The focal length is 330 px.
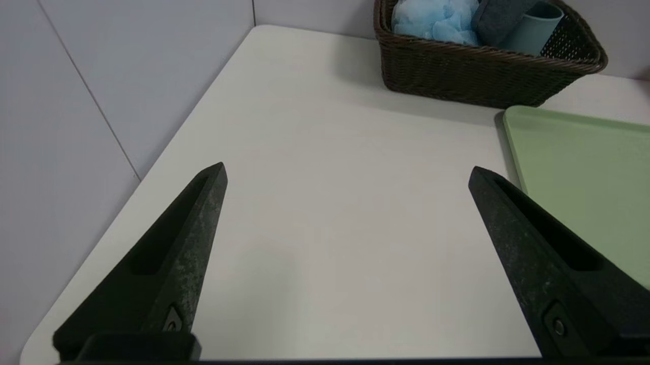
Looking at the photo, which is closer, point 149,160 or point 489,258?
point 489,258

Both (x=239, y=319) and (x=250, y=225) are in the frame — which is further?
(x=250, y=225)

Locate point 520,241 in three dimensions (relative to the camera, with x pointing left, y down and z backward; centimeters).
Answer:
(-5.6, 1.6, -9.3)

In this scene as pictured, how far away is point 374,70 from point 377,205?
0.911 ft

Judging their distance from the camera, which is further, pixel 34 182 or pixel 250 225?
pixel 250 225

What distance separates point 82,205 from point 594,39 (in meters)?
0.62

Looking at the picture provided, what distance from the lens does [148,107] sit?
356mm

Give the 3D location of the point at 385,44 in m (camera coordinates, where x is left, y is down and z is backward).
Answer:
(-0.077, -0.178, -0.412)

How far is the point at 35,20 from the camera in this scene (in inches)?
8.65

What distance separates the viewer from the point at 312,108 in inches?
18.18

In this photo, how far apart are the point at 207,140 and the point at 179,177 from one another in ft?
0.21

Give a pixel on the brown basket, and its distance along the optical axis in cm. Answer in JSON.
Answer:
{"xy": [482, 76], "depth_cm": 43.2}

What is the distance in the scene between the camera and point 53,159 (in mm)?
252

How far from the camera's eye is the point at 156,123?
0.38m

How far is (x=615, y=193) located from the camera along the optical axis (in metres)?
0.38

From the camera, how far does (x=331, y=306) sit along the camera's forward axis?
281mm

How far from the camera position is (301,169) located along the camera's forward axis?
38.4 cm

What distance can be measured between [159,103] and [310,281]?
0.27 metres
